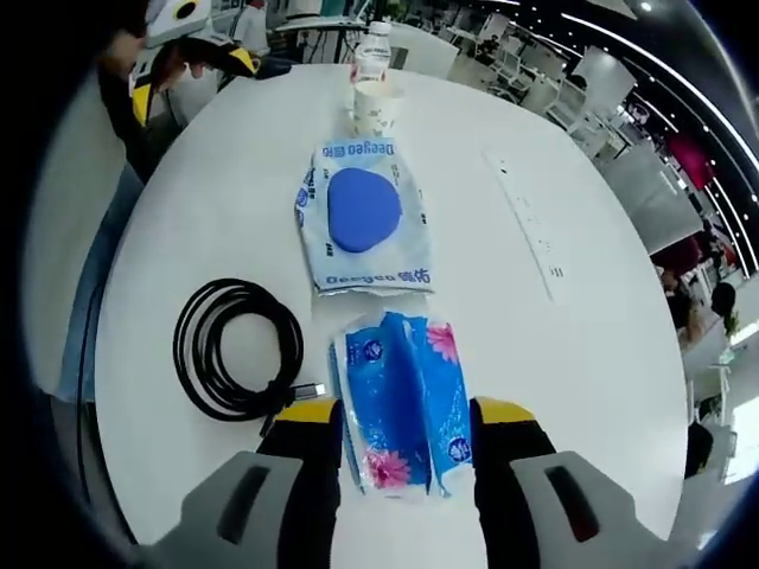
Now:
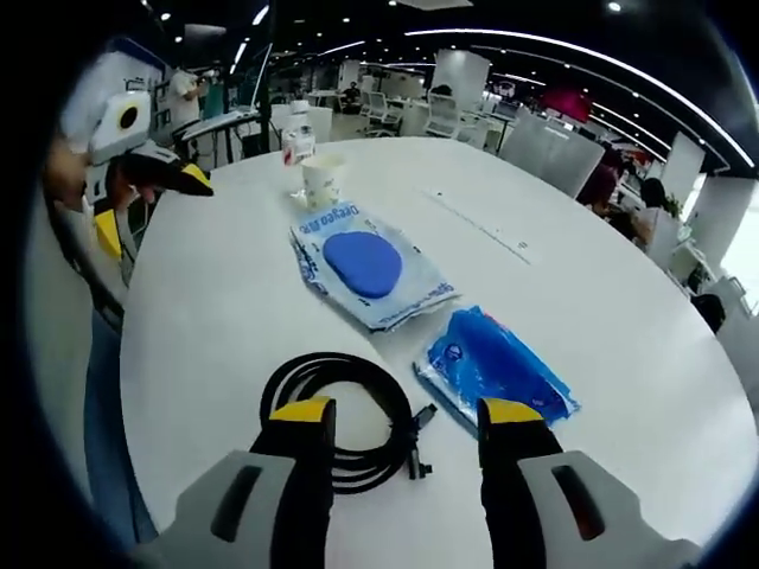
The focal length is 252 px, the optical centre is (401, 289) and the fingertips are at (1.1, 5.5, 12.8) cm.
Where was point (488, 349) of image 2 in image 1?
[402, 369]
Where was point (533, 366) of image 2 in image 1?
[427, 421]
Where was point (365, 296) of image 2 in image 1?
[336, 244]
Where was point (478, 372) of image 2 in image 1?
[380, 387]
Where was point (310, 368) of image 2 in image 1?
[239, 291]
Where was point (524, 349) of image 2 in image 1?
[447, 390]
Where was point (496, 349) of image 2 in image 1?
[408, 376]
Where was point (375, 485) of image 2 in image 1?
[229, 419]
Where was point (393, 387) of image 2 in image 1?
[290, 345]
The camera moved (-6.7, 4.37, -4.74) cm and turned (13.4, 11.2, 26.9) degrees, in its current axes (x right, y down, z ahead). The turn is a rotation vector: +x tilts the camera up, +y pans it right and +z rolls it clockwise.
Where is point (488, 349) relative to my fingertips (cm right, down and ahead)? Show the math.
Same point in image 1: (402, 369)
Lens distortion: small
Without the rotation = (402, 369) rotated by (-13.4, -11.2, -26.9) degrees = (407, 440)
Disparity in y = 440 - 349 = 91 px
Pixels from centre = 440 - 289 = 151 px
Depth = (focal length * move down - pixels from centre * move ahead) / disparity = (252 * 4.37 - 151 * (-4.74)) / 91 = (1101.24 - (-715.74)) / 91 = 1816.98 / 91 = 20.0 cm
Right of the camera ≈ 7.2 cm
Down from the camera ≈ 5.0 cm
From the fingertips = (right, down, depth) - fingertips = (7.2, 5.0, 20.0) - (1.1, 5.5, 12.8) = (6.1, -0.5, 7.2) cm
Between the fingers? no
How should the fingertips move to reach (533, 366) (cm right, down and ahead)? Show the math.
Same point in image 1: (427, 421)
Lens distortion: large, but it mostly cancels out here
Without the rotation = (427, 421) rotated by (-13.4, -11.2, -26.9) degrees = (459, 481)
Disparity in y = 481 - 366 = 115 px
Pixels from centre = 481 - 289 = 192 px
Depth = (focal length * move down - pixels from centre * move ahead) / disparity = (252 * 4.37 - 192 * (-4.74)) / 115 = (1101.24 - (-910.08)) / 115 = 2011.32 / 115 = 17.5 cm
Right of the camera ≈ 10.4 cm
Down from the camera ≈ 6.2 cm
From the fingertips = (right, down, depth) - fingertips = (10.4, 6.2, 17.5) - (1.1, 5.5, 12.8) = (9.3, 0.7, 4.7) cm
Between the fingers? no
